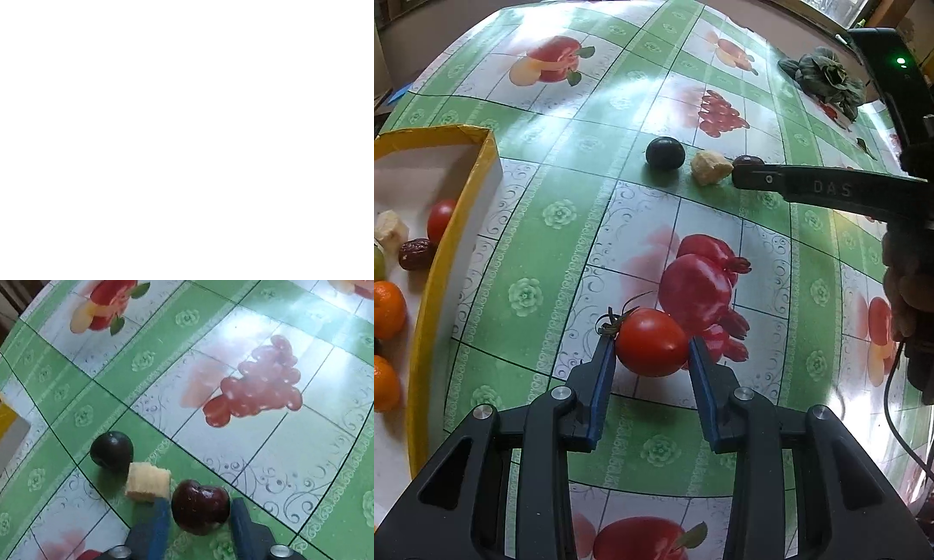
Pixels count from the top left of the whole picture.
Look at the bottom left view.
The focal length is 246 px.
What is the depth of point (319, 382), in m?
0.150
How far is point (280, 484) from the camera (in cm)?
13.0
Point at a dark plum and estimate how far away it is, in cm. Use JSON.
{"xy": [111, 450], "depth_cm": 14.3}
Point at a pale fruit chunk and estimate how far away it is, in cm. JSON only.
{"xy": [148, 481], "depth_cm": 12.7}
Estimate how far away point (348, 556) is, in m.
0.103
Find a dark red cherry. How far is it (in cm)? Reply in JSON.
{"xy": [200, 506], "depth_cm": 11.3}
